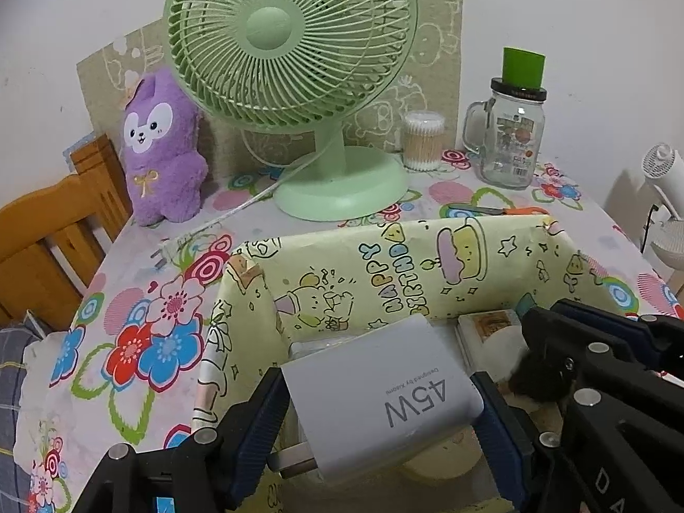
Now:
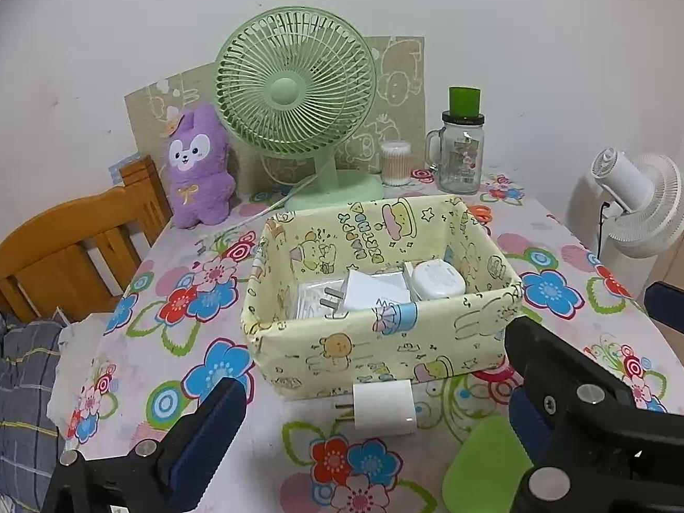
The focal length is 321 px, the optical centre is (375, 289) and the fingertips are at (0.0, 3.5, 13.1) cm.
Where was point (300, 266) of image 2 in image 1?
[293, 321]
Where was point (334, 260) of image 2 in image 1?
[349, 314]
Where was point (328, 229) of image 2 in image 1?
[341, 270]
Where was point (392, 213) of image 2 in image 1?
[454, 244]
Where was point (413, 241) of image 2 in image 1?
[478, 285]
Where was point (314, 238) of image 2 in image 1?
[317, 283]
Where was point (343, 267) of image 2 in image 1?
[363, 322]
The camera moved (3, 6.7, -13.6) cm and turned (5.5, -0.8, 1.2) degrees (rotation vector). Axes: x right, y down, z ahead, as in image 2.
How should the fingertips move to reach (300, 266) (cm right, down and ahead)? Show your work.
Match in image 1: (293, 321)
Lens distortion: small
Without the rotation = (293, 321) rotated by (-5.5, 0.8, -1.2) degrees = (298, 354)
Shift in y = 354 - 266 = 88 px
Pixels from centre = 354 - 289 = 65 px
Depth = (focal length * move down - pixels from centre * move ahead) / shift = (321 * 6.7 - 65 * (-13.6)) / 88 = (2150.7 - (-884)) / 88 = 3034.7 / 88 = 34.5 cm
Right of the camera ~ -8.2 cm
Down from the camera ~ -2.6 cm
From the fingertips = (right, down, depth) - fingertips = (-8.2, -2.6, 34.5) - (0.0, 3.5, 13.1) = (-8.2, -6.1, 21.4) cm
Would the fingertips close on that exact spot? no
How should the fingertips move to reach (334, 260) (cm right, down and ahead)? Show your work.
Match in image 1: (349, 314)
Lens distortion: small
Without the rotation = (349, 314) rotated by (-5.5, 0.8, -1.2) degrees = (354, 346)
Shift in y = 346 - 260 = 86 px
Pixels from centre = 346 - 289 = 57 px
Depth = (focal length * move down - pixels from centre * move ahead) / shift = (321 * 6.7 - 57 * (-13.6)) / 86 = (2150.7 - (-775.2)) / 86 = 2925.9 / 86 = 34.0 cm
Right of the camera = (x - centre x) * depth / focal length = (334 - 375) * 34.0 / 321 = -4.3 cm
Down from the camera = (y - centre y) * depth / focal length = (260 - 289) * 34.0 / 321 = -3.1 cm
From the fingertips = (right, down, depth) - fingertips = (-4.3, -3.1, 34.0) - (0.0, 3.5, 13.1) = (-4.3, -6.6, 20.9) cm
Would the fingertips close on that exact spot? no
